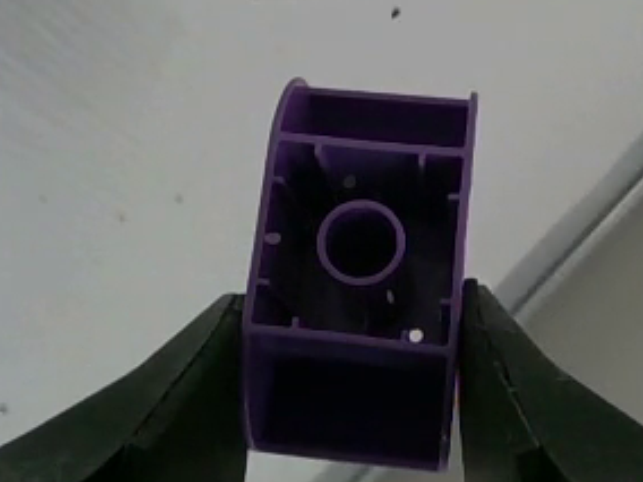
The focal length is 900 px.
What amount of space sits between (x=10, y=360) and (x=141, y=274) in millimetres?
56

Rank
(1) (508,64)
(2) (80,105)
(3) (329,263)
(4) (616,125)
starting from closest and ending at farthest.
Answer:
1. (3) (329,263)
2. (2) (80,105)
3. (1) (508,64)
4. (4) (616,125)

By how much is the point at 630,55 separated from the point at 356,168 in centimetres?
30.4

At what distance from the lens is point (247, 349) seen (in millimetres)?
130

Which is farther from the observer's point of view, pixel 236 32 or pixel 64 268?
pixel 64 268

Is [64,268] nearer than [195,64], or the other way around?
[195,64]

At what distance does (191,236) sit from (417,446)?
222 mm

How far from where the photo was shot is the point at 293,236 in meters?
0.142

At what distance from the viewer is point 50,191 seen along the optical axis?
30.8 cm

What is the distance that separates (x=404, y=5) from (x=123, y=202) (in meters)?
0.125

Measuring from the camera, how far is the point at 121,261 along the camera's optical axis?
1.106 ft

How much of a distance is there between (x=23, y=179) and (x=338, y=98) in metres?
0.189

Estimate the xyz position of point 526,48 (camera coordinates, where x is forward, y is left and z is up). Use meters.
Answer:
(0.369, -0.087, 0.081)

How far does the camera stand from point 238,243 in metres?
0.357

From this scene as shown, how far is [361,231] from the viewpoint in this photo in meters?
0.138

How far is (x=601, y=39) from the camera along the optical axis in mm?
386

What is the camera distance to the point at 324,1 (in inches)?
12.37

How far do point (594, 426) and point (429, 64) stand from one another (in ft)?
0.915

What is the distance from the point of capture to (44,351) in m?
0.345

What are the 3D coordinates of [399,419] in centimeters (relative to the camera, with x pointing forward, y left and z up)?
(13.6, -1.2, -2.7)

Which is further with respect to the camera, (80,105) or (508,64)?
(508,64)

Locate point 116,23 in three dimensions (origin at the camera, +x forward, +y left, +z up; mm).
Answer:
(285, 65, 69)

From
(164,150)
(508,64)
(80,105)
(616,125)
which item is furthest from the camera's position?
(616,125)
